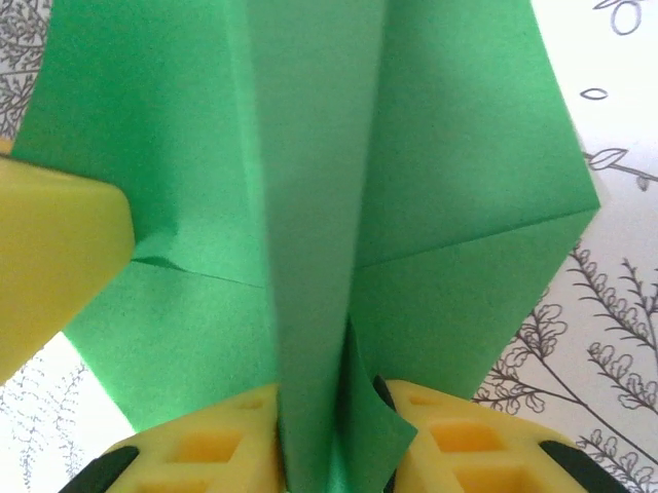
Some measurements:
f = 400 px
Q: Next: pixel <454, 152> or pixel <15, 334>, which is closer to the camera?
A: Going with pixel <15, 334>.
Q: Report the point-to-point distance between pixel <15, 334> and pixel <409, 391>. Answer in mm. No need to be exact.
A: ~69 mm
Q: Measure how far pixel <507, 55> and pixel <614, 129> are from each other. Answer in mm. No need to be exact.
A: approx 24 mm
Q: What's the distance to pixel <409, 391> from the camera position? Answer in mm. No need to be exact.
A: 82 mm, roughly.
